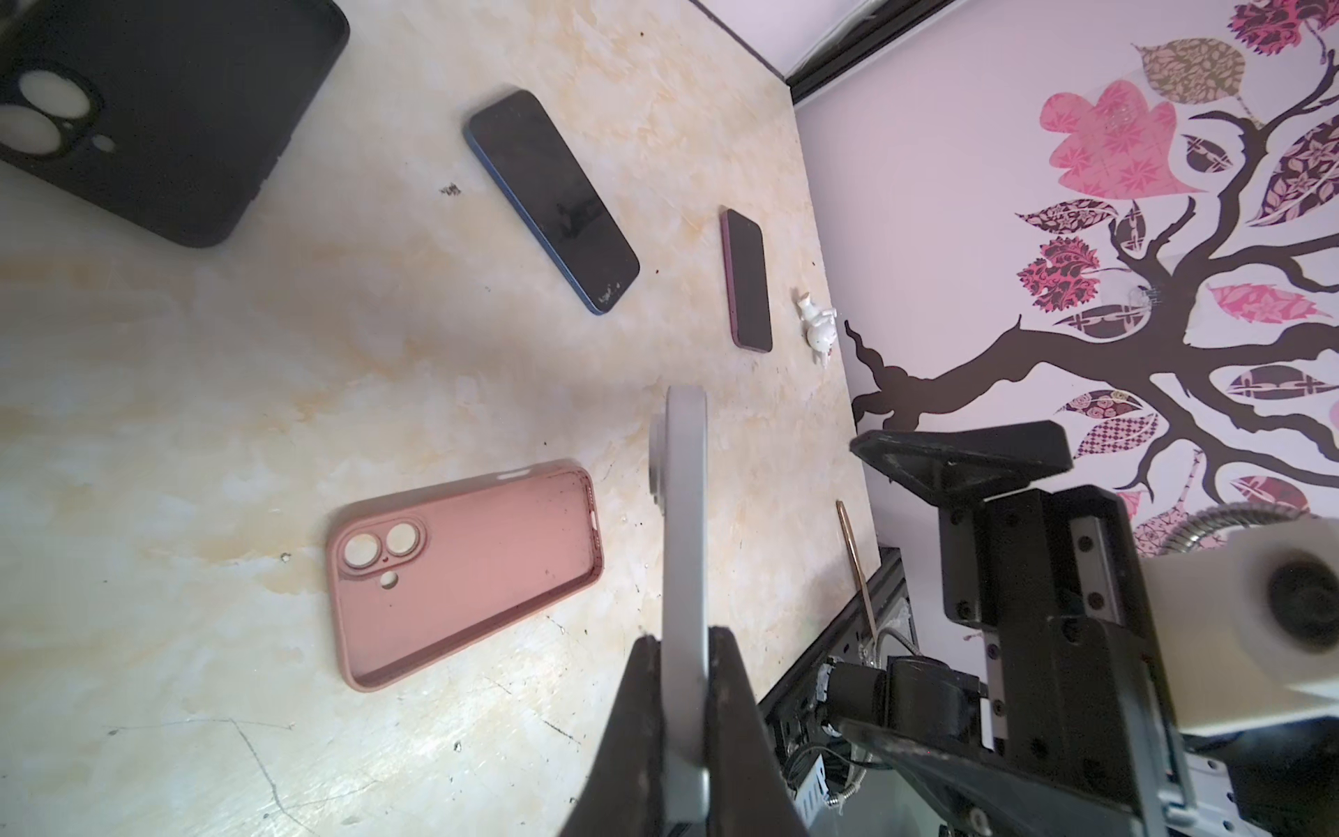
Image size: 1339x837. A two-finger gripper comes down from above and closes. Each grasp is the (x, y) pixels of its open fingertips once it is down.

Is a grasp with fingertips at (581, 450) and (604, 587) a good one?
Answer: No

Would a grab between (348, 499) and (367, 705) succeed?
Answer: No

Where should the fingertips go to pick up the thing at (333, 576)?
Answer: [[478, 473], [504, 640]]

